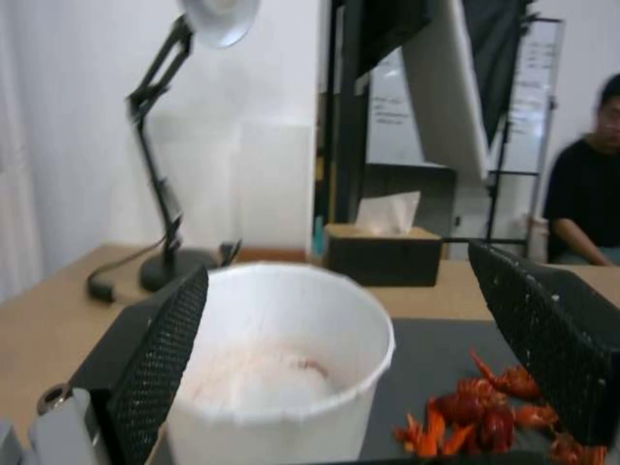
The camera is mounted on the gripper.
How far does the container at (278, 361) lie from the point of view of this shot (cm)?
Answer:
40.9 cm
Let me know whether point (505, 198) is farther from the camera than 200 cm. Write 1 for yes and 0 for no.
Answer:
1
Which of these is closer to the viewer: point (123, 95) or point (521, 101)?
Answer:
Point (123, 95)
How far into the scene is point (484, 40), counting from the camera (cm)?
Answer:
88.8 cm
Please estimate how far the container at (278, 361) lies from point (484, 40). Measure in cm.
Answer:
89.7 cm
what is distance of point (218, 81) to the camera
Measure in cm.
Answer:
72.9 cm
